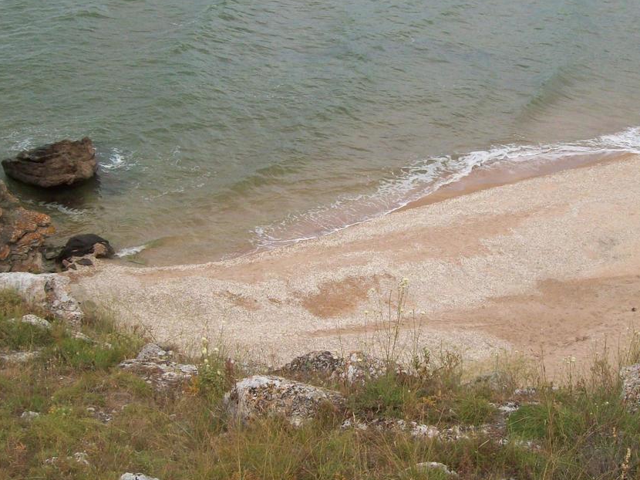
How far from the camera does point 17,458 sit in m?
6.71

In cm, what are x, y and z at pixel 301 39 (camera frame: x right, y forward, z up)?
(-61, 2671, 655)

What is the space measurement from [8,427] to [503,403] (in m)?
4.52

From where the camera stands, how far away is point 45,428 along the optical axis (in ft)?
23.5

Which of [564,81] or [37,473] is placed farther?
[564,81]

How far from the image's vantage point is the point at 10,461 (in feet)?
21.8

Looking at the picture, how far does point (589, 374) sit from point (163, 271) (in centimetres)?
879

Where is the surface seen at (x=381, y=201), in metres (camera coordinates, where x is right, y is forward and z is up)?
(1.50, 19.80, 0.93)

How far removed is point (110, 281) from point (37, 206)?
4403 mm

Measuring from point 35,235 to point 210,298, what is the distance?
372 centimetres

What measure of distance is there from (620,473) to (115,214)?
14.7m

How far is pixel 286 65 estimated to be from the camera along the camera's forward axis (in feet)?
82.7

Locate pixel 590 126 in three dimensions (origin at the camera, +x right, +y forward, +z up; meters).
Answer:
(7.95, 23.44, 3.35)

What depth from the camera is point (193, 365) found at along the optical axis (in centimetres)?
930

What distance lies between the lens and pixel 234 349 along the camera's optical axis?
12588 mm

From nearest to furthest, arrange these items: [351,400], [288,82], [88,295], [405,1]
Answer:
[351,400] < [88,295] < [288,82] < [405,1]

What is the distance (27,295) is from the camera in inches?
423

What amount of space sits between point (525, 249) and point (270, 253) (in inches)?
215

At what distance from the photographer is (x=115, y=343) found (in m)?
9.54

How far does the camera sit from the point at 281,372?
8.89 m

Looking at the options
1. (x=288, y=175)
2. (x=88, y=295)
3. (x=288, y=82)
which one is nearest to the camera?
(x=88, y=295)

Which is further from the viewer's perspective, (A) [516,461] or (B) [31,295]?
(B) [31,295]

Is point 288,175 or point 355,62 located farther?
point 355,62
